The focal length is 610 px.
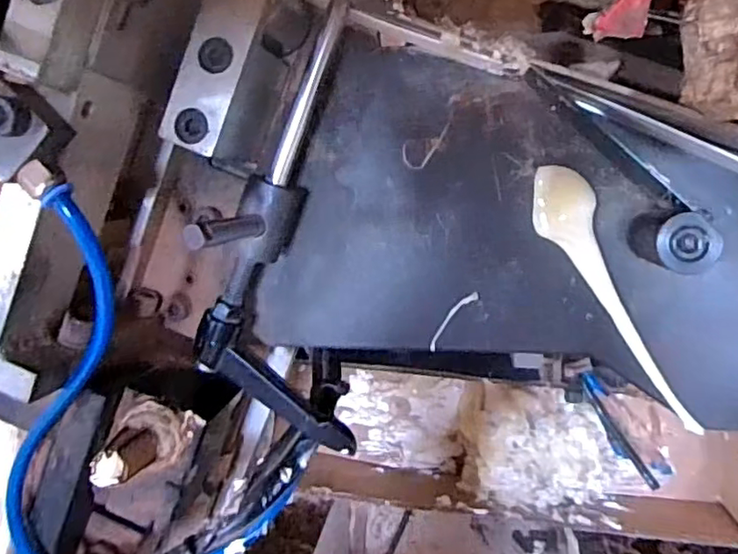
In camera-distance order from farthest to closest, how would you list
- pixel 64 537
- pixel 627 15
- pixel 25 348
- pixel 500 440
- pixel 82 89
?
pixel 500 440, pixel 64 537, pixel 25 348, pixel 82 89, pixel 627 15

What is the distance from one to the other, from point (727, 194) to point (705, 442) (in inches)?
15.18

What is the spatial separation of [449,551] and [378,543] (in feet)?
0.239

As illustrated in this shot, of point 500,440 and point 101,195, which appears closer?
point 101,195

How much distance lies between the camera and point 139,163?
0.977 ft

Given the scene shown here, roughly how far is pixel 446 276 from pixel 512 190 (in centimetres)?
5.2

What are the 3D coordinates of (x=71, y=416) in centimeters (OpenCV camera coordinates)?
(-12.3, 5.7, 25.9)

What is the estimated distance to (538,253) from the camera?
0.291 metres

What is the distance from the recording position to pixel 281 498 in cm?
29.0

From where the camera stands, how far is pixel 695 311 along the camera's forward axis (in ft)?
0.933

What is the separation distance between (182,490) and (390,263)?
0.139 meters

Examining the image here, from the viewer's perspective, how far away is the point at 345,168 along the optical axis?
0.300 metres

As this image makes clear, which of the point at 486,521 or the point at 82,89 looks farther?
the point at 486,521

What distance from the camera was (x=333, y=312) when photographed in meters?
0.310

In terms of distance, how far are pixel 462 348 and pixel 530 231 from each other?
6.7 centimetres

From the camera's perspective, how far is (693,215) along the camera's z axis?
0.239 metres

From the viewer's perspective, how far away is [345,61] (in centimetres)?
29.1

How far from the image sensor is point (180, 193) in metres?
0.315

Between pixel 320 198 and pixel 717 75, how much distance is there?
0.180 metres

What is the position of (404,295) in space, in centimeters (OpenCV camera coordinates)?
(1.8, 0.9, 30.4)

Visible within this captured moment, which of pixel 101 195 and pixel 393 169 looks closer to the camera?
pixel 101 195

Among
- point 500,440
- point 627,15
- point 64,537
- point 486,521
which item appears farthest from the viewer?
point 486,521

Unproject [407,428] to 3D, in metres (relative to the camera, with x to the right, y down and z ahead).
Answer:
(0.037, 0.143, 0.597)
